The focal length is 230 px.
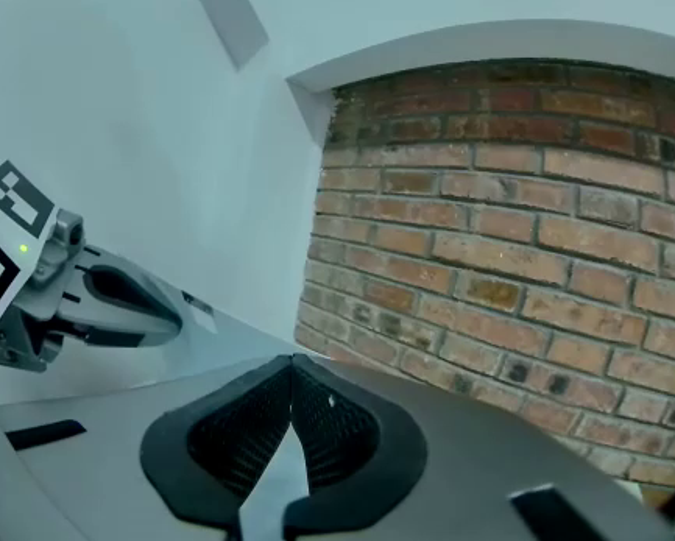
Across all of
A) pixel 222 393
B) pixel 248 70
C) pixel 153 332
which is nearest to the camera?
pixel 222 393

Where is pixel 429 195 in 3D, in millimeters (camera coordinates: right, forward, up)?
(181, 439, 140)

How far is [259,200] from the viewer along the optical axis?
1.545 ft

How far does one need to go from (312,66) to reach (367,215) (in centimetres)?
34.7

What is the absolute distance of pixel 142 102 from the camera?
31.4 cm

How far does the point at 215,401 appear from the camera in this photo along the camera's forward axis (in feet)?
0.21

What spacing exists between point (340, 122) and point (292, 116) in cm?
13.0

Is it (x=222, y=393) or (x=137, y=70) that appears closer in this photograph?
(x=222, y=393)

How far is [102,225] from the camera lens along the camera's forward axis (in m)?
0.33

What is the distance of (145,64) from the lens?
0.928 feet

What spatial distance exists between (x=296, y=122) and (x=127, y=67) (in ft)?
1.36

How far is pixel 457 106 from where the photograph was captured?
1.265 feet

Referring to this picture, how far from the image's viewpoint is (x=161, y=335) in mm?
155

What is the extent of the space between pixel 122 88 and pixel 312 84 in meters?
0.44

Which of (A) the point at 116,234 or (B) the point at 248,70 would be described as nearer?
(A) the point at 116,234

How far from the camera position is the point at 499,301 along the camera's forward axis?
1.258 ft

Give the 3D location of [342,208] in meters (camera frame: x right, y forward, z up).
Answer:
(0.014, 0.549, 0.147)

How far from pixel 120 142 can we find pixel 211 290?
0.40 m

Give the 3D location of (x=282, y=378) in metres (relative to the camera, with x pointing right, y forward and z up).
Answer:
(-0.022, 0.095, -0.046)

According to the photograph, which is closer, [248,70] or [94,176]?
[94,176]

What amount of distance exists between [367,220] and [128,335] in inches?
18.54

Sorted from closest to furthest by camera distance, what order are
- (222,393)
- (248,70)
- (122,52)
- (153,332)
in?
(222,393) → (153,332) → (122,52) → (248,70)

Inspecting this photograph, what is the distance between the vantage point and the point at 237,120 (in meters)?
0.45
